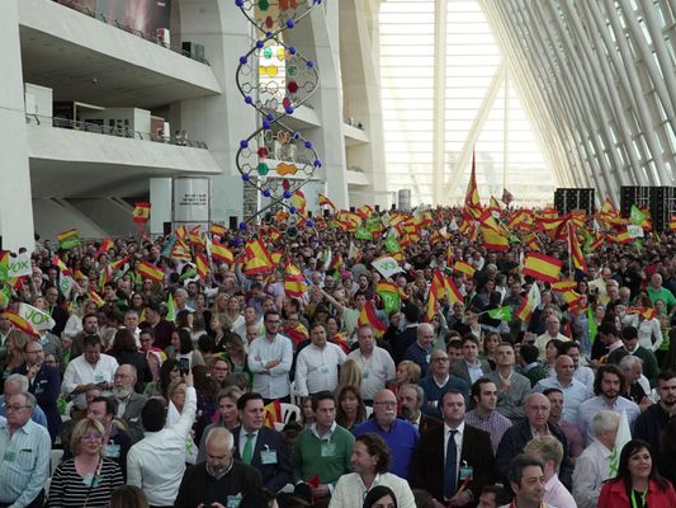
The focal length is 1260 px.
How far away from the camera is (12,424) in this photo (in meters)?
7.93

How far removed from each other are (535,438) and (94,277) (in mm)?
15249

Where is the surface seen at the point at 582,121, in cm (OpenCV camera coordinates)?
(1027, -556, 5266)

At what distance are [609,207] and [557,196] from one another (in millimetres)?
4969

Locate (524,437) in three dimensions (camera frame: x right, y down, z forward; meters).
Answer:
(1.19, 1.17, 8.03)

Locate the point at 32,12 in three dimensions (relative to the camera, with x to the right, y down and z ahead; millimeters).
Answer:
(-7535, -5958, 31227)

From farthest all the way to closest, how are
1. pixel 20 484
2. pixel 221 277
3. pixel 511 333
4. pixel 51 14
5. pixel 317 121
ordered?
pixel 317 121
pixel 51 14
pixel 221 277
pixel 511 333
pixel 20 484

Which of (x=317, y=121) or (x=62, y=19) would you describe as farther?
(x=317, y=121)

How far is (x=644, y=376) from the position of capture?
11.2m

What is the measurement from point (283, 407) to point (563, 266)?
1389 cm

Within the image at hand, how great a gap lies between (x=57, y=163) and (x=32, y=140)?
3.38 m

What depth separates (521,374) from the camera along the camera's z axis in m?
10.9

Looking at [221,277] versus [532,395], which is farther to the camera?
[221,277]

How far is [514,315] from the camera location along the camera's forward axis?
1593 cm

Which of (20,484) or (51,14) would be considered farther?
(51,14)

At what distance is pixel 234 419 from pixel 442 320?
682 cm

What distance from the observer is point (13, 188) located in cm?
2726

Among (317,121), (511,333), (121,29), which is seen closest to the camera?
(511,333)

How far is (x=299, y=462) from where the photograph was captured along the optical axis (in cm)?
817

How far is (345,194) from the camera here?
64.9 meters

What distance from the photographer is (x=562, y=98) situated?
189 feet

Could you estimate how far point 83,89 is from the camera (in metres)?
43.8

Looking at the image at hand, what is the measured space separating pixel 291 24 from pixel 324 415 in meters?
22.6
